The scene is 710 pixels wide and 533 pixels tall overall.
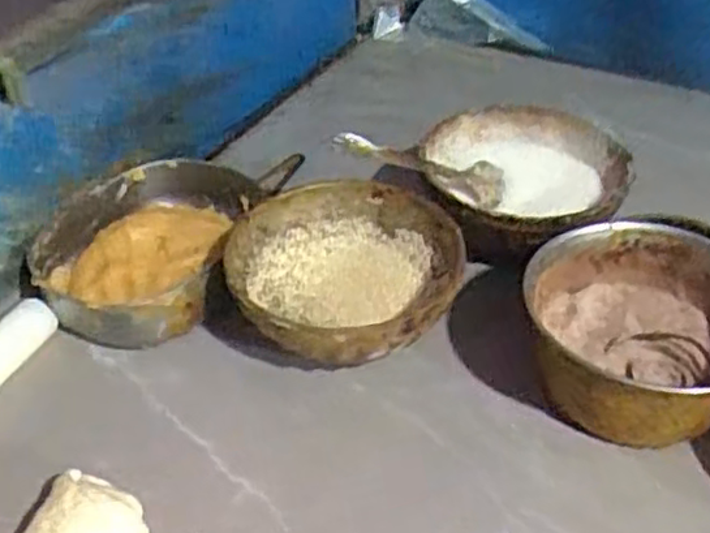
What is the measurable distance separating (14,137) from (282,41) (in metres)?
0.307

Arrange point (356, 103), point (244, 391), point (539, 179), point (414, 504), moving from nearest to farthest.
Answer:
point (414, 504) → point (244, 391) → point (539, 179) → point (356, 103)

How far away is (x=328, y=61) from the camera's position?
34.12 inches

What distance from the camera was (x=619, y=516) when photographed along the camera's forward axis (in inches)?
17.70

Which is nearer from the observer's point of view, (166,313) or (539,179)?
(166,313)

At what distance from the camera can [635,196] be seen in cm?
71.7

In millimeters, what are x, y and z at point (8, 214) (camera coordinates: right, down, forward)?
(-239, -36, 556)

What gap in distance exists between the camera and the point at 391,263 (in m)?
0.567

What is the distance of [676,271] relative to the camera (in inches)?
20.61

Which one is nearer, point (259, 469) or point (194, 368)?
point (259, 469)

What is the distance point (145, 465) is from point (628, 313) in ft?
1.044

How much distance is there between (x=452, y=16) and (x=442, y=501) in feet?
1.955

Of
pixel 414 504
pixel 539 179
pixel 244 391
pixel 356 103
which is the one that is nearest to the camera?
pixel 414 504

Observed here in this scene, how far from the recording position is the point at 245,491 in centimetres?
47.1

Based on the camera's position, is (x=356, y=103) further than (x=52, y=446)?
Yes

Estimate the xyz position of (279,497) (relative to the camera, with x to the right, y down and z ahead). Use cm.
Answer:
(-4.4, 13.4, 46.7)

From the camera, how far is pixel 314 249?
1.912 ft

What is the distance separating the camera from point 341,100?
815 mm

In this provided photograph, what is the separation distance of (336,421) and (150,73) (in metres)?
0.328

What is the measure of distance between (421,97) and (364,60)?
9.6cm

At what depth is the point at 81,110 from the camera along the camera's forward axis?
60.3cm

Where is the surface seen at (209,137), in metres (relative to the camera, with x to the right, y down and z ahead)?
(-0.131, -0.116, 0.727)

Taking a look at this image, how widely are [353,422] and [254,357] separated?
8.8 cm
